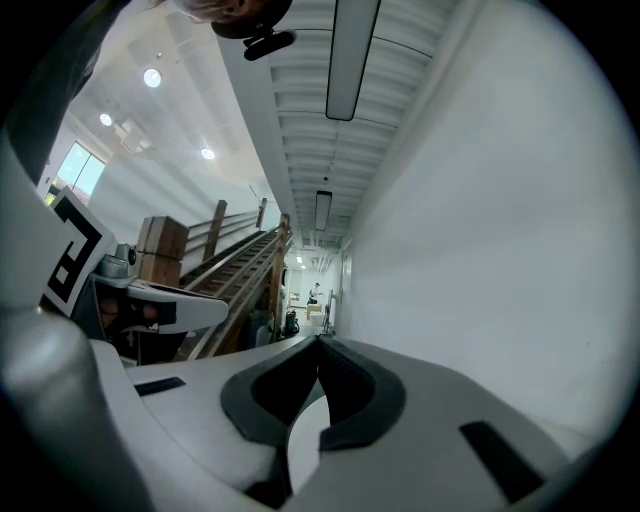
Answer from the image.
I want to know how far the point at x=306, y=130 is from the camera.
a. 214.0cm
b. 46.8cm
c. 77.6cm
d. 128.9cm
d
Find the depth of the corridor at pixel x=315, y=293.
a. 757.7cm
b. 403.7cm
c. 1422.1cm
b
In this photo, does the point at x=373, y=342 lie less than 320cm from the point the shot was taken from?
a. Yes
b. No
a
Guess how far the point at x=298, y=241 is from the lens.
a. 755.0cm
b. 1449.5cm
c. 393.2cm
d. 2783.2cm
c
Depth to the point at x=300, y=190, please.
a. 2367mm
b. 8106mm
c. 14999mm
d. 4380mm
a
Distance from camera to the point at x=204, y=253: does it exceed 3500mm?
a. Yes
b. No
b
